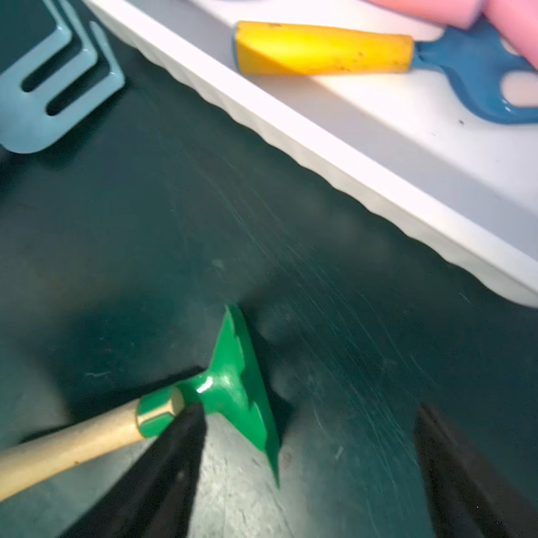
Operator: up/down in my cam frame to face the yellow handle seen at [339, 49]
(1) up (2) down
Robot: 1
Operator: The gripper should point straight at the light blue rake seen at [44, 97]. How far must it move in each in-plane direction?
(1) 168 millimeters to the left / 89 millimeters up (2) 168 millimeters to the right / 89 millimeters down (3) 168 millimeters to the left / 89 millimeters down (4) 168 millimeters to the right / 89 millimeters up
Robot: 1
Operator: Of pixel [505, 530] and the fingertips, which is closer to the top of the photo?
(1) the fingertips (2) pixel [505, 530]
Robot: 1
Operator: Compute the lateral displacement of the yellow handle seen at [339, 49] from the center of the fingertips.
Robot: 20 millimeters to the right
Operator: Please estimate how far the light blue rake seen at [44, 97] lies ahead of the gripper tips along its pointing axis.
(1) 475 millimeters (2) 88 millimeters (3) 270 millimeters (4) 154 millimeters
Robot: 4
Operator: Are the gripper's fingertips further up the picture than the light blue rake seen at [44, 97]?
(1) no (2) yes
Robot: 1
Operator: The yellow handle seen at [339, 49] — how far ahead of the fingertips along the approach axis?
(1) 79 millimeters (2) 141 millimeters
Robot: 2
